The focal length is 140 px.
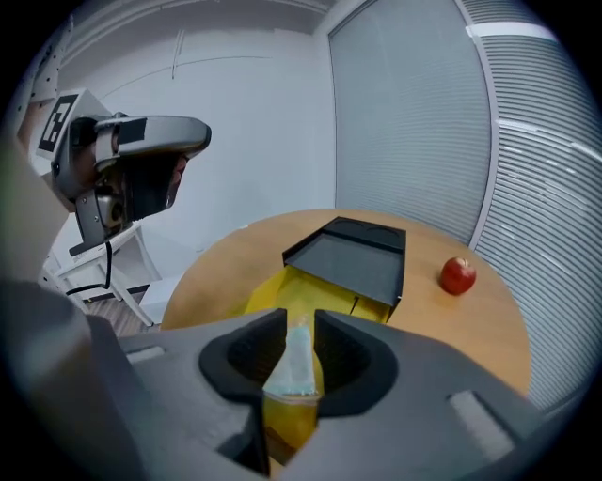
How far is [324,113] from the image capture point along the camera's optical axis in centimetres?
103.8

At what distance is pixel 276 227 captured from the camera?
0.585 meters

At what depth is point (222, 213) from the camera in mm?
1221

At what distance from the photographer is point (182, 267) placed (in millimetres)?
1296

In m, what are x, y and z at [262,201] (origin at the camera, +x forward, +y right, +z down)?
(1.286, -0.370, -0.361)

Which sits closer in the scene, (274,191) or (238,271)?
(238,271)

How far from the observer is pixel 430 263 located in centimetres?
32.5

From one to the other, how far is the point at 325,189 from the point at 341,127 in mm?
594

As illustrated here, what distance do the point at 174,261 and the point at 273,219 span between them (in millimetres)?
1411

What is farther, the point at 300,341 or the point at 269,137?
the point at 269,137

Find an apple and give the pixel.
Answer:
[458,275]

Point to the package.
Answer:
(293,362)

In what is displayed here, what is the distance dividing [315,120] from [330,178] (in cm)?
57.2

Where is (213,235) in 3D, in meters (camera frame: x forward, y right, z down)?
(1.281, -0.877, -0.044)

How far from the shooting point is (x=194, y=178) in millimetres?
1012

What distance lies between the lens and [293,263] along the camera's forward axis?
27.2 centimetres

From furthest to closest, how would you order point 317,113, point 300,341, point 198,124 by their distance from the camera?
point 317,113 → point 300,341 → point 198,124

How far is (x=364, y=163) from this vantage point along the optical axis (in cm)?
91.0

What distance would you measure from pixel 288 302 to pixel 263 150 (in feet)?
4.207
